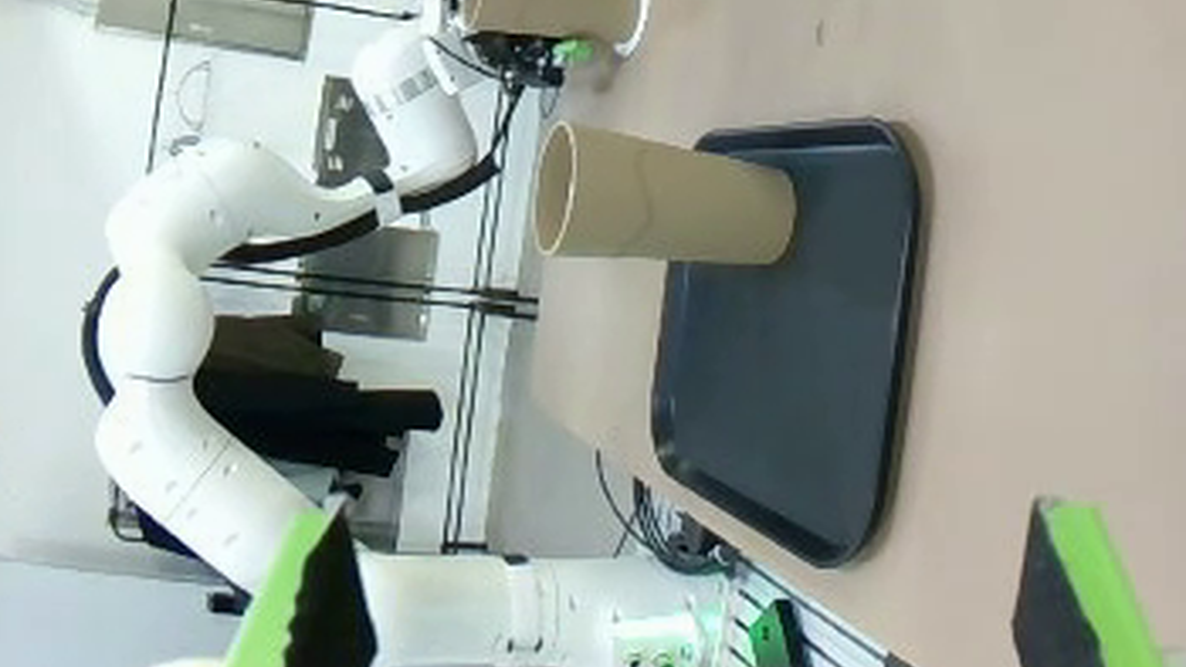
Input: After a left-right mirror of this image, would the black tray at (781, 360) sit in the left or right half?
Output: left
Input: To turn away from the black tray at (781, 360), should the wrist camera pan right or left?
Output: left
